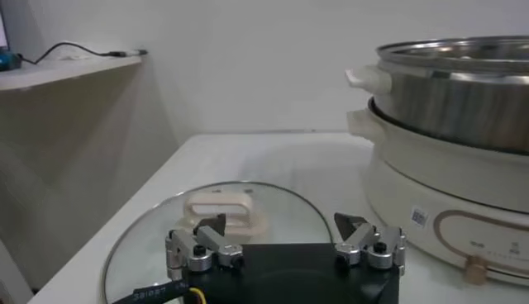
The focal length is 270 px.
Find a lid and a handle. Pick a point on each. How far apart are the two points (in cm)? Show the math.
Lid: pixel (135, 269), depth ~ 32.5 cm
Handle: pixel (368, 78), depth ~ 31.1 cm
Gap in the image plane ~ 35.6 cm
Depth gap = 32.5 - 31.1 = 1.4 cm
Total distance = sqrt(gap in the image plane**2 + depth gap**2) = sqrt(35.6**2 + 1.4**2) = 35.6 cm
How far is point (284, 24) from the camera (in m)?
0.602
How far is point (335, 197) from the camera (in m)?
0.438
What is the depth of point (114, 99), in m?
0.712
